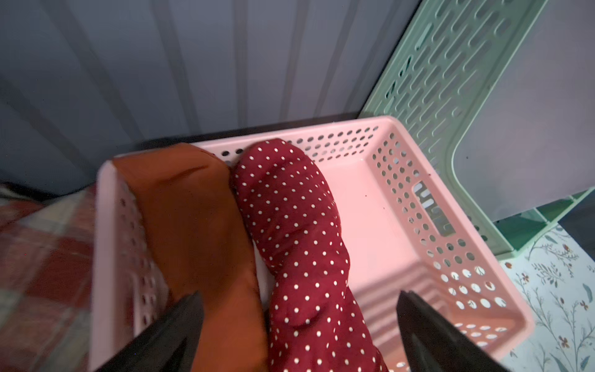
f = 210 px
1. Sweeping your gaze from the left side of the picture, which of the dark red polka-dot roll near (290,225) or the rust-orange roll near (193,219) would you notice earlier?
the rust-orange roll
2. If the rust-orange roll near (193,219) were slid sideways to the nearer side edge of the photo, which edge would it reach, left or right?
left
